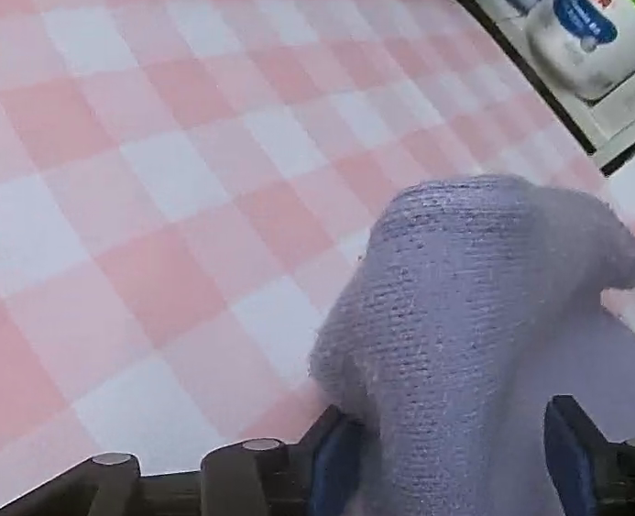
**Question:** Taking the point at (x=81, y=60) as the reference, how far behind it is the point at (x=356, y=15) in depth?
**Answer:** Approximately 13.7 cm.

**Question:** What distance separates the point at (x=57, y=223) from the camera?
**Answer:** Approximately 15.5 cm.

**Question:** From where the camera is, is the point at (x=425, y=463) the more distant one compared to the point at (x=312, y=130)?
**Answer:** Nope.

**Question:** I'd like the distance from the camera to the point at (x=149, y=309).
**Answer:** Approximately 15.9 cm.

**Question:** I'd like to know the distance between the point at (x=57, y=223) and the point at (x=356, y=15).
**Answer:** Approximately 21.7 cm.

**Question:** Please determine how far apart the point at (x=50, y=148) and the point at (x=425, y=463) are.
**Answer:** Approximately 11.9 cm.

**Question:** Depth reading at the point at (x=50, y=148)?
**Answer:** Approximately 16.5 cm.

